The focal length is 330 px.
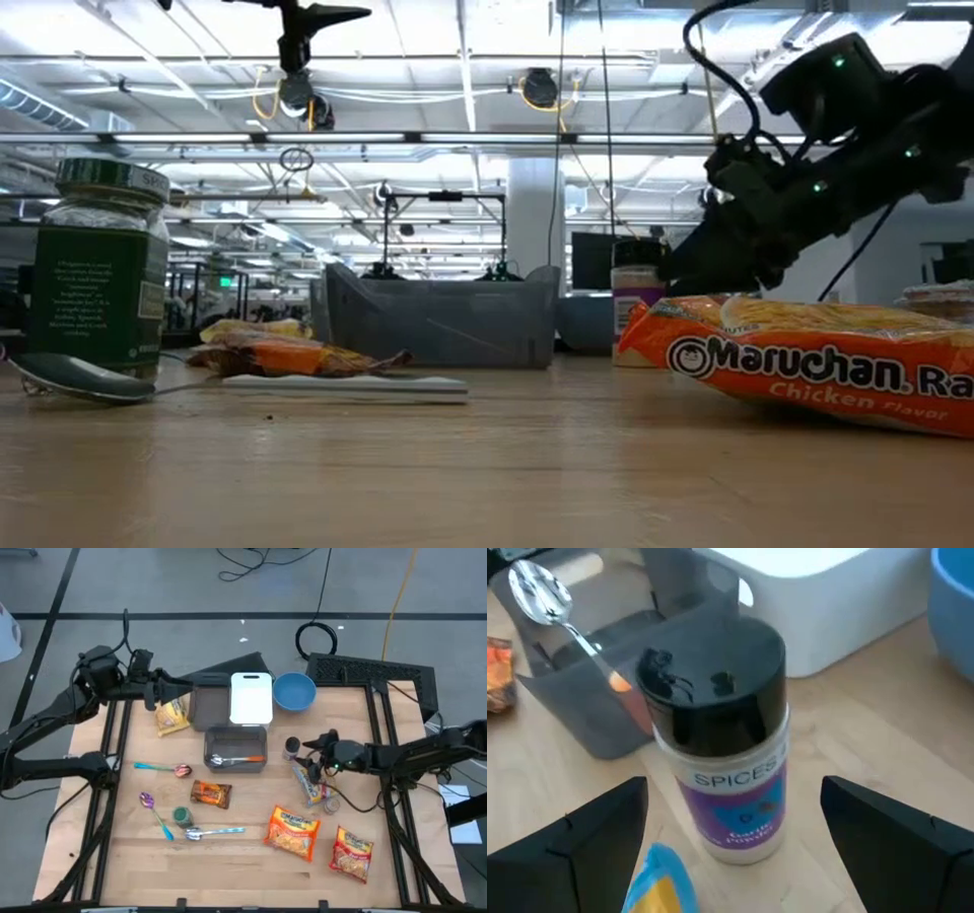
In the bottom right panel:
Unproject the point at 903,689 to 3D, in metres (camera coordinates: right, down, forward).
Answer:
(0.116, -0.028, 0.232)

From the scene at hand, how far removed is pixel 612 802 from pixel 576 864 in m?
0.02

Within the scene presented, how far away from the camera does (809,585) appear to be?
0.19m

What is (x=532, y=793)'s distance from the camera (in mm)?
211

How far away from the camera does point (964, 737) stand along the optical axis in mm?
202

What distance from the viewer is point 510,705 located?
272 mm

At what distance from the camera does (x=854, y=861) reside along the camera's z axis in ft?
0.30

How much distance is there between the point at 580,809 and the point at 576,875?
0.068 ft

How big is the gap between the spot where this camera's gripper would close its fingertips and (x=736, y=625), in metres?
0.06

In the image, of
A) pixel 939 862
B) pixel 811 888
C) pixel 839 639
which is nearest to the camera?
pixel 939 862

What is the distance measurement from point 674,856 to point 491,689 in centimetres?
24.8

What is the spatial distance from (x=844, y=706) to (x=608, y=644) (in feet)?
0.76

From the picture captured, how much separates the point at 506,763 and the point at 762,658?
8.86 inches

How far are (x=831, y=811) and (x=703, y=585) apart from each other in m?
0.21

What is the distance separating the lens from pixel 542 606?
0.27 metres

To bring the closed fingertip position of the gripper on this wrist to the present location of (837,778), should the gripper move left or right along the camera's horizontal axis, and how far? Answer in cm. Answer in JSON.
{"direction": "right", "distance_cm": 3.2}

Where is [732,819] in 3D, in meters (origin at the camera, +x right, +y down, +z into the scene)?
(0.000, 0.036, 0.132)

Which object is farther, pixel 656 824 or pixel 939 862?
pixel 656 824

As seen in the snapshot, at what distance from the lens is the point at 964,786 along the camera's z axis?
18.2cm

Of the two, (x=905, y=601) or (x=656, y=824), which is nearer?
(x=656, y=824)

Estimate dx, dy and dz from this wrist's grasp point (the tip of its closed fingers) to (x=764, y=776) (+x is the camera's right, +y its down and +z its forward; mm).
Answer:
(11, -3, 8)

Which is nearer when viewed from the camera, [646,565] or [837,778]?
[837,778]

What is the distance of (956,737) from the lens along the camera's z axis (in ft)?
0.66

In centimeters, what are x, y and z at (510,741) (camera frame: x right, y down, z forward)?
(-17.6, 0.9, 24.7)

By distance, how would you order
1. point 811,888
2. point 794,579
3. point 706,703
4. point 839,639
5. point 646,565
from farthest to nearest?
point 646,565 > point 839,639 > point 794,579 > point 811,888 > point 706,703

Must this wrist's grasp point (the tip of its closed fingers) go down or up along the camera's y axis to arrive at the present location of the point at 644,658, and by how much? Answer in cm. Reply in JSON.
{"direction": "up", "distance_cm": 4.3}

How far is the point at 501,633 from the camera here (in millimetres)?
371
